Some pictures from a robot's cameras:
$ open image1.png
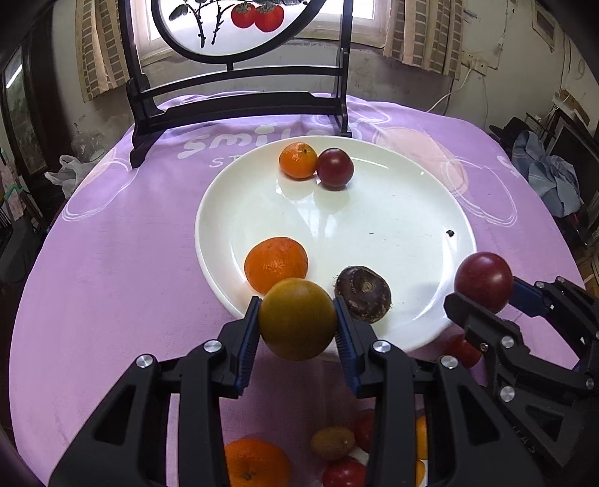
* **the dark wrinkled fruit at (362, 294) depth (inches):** 5.6
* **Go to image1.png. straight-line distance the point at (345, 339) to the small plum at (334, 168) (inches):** 7.1
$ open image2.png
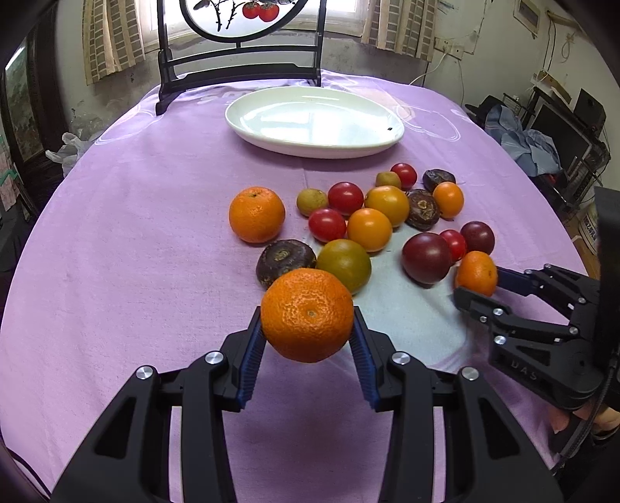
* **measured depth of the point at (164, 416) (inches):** 2.3
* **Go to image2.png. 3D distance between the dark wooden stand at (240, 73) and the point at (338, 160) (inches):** 14.2
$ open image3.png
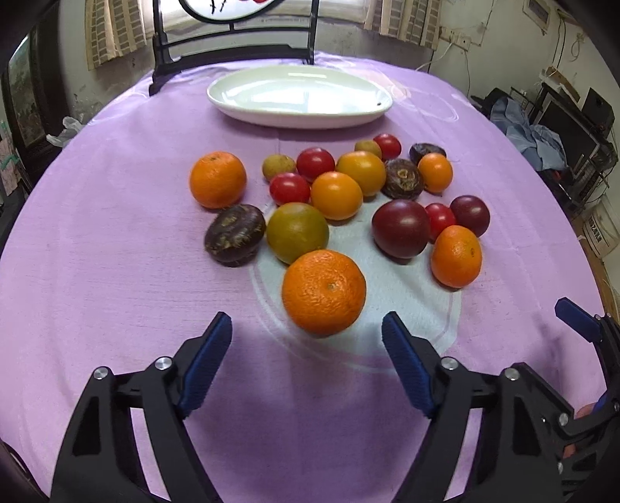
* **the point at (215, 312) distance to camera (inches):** 5.2
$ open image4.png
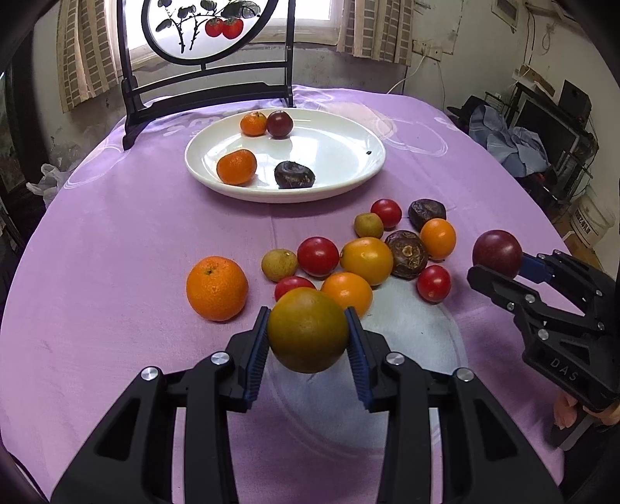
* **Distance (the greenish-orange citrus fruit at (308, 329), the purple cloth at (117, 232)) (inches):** 9.7
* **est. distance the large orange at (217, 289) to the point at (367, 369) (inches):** 4.2
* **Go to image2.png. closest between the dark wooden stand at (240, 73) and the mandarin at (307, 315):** mandarin
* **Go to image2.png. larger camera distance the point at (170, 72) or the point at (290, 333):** point at (170, 72)
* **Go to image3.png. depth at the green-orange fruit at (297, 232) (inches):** 5.3
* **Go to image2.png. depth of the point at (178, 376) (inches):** 2.8
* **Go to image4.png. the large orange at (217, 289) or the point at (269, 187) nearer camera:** large orange at (217, 289)
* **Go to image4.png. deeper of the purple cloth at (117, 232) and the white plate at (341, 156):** white plate
